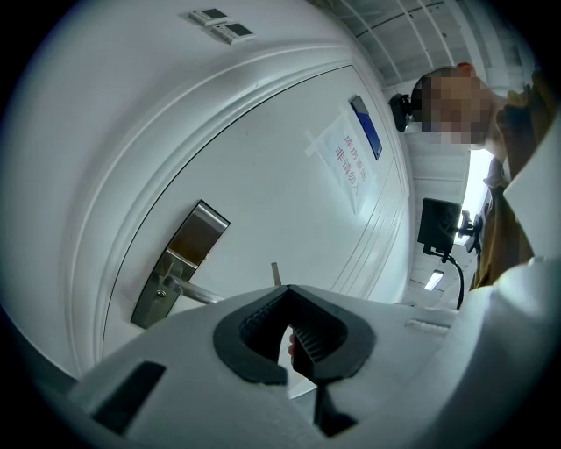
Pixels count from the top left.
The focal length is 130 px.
The spot at <211, 153> closer than the spot at <295, 273>?
yep

Can you tell me whether the spot at <163, 249> or the spot at <248, 130> is closer to the camera?
I'd say the spot at <163, 249>.

Estimate how far from the lens the lock plate at pixel <180, 262> is.
It's about 200 mm away.

Of the two, the spot at <324, 122> and the spot at <202, 225>, which one is farther back?
My answer is the spot at <324, 122>.

Less than 400 mm from the camera: is that where the spot at <300, 134> is?
yep

